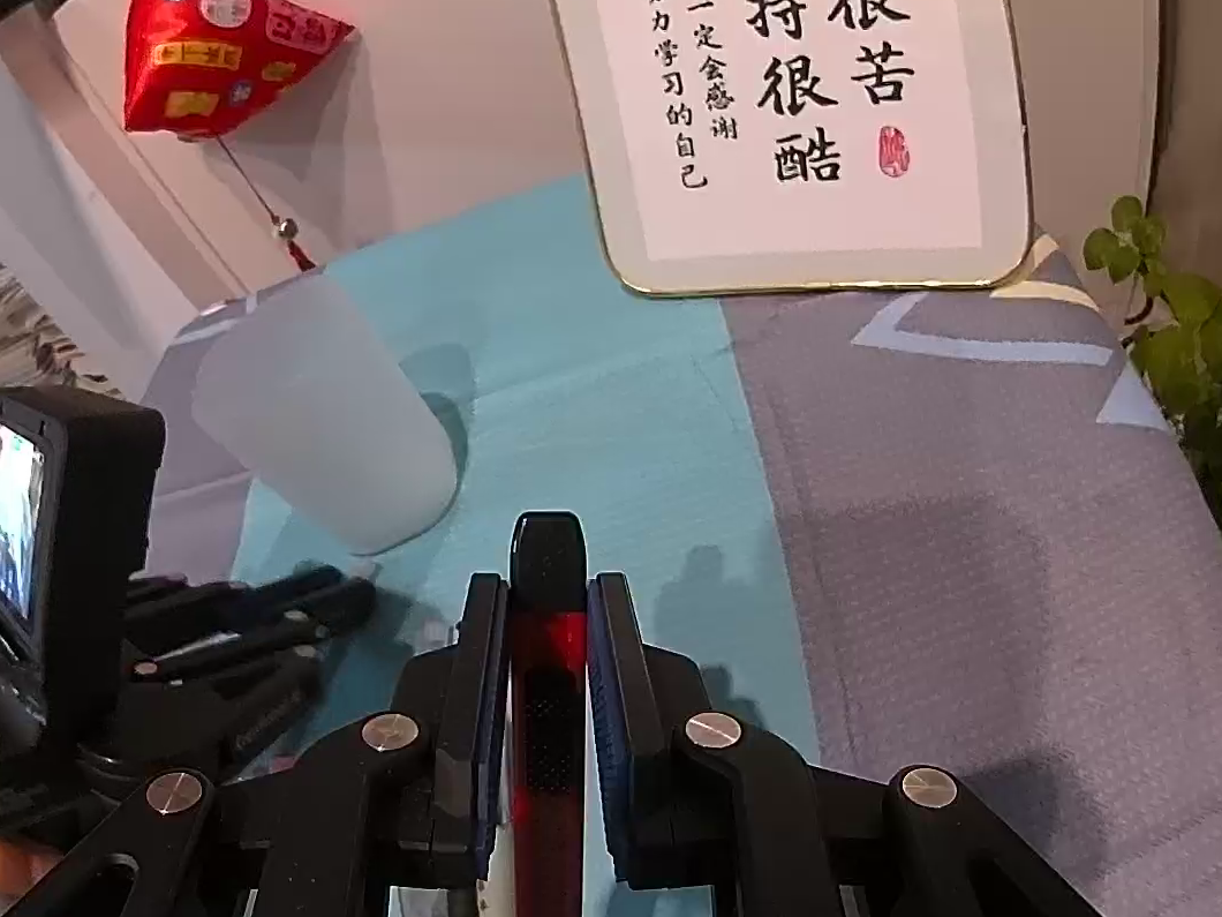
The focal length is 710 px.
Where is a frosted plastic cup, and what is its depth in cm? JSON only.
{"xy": [298, 390], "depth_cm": 22.9}
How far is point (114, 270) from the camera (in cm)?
68.8
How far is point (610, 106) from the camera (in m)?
0.292
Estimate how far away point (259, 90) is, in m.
0.519
